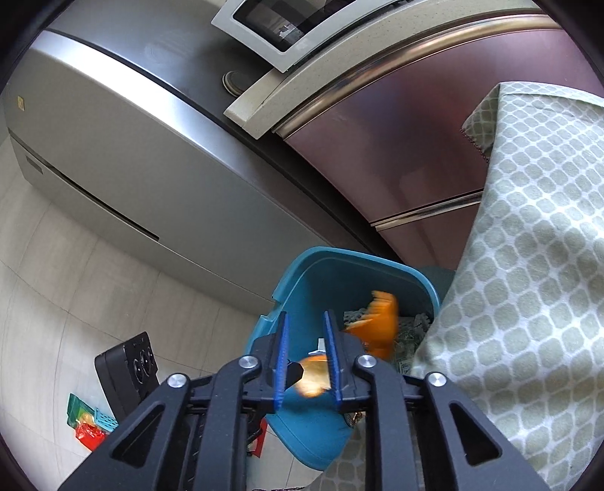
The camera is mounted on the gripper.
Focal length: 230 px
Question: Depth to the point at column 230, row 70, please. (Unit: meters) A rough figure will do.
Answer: Roughly 0.38 m.

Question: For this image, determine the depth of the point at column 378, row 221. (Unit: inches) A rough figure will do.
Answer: About 21 in.

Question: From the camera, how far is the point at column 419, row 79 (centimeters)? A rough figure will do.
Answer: 22 cm.

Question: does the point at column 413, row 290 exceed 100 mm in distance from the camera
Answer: Yes

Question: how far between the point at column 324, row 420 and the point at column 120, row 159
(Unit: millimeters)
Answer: It comes to 598 mm.

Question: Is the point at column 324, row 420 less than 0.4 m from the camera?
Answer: Yes

